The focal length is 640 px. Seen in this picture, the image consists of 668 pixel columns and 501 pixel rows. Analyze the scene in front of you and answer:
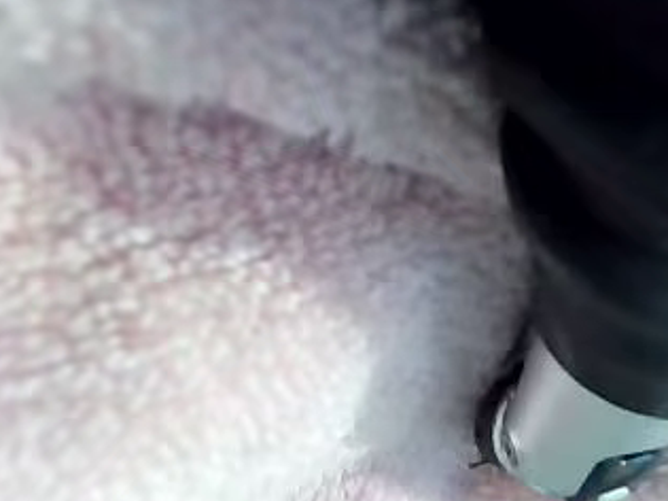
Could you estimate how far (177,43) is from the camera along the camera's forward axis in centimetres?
6.7

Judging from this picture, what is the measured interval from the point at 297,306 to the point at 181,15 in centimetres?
3.1

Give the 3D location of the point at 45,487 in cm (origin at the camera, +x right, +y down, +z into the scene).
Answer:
(-3.3, 2.8, 8.2)

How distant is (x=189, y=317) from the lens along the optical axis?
0.242 ft

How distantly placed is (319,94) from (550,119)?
2.5 centimetres

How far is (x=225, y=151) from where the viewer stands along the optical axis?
0.244 feet

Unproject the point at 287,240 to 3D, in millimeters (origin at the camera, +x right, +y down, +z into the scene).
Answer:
(-5, -1, 73)

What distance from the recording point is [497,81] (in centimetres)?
6.8

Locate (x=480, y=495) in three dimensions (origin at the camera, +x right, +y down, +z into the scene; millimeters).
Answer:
(23, 38, 96)

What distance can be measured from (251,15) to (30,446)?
54 mm

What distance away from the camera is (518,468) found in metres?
0.083

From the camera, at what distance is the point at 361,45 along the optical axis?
0.069 m

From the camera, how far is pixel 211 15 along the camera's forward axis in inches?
2.61

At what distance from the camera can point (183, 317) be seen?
2.91 inches

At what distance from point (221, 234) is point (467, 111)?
3.1cm

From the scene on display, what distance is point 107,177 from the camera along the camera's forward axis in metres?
0.074
